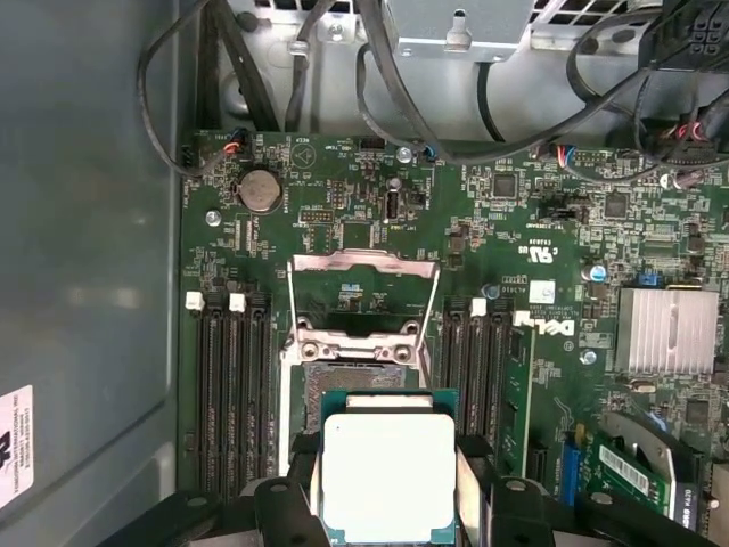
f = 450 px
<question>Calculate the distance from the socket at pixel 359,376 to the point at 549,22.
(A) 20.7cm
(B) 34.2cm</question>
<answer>A</answer>
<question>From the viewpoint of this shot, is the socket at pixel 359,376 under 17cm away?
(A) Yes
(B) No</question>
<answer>B</answer>
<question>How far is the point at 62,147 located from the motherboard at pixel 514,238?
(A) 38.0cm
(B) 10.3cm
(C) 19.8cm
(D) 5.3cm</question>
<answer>C</answer>
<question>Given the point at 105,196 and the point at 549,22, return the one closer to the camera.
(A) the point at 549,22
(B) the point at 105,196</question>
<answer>B</answer>
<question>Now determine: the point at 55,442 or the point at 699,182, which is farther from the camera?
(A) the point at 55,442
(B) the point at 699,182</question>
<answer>B</answer>
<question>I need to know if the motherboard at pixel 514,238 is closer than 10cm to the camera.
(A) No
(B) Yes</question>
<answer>A</answer>
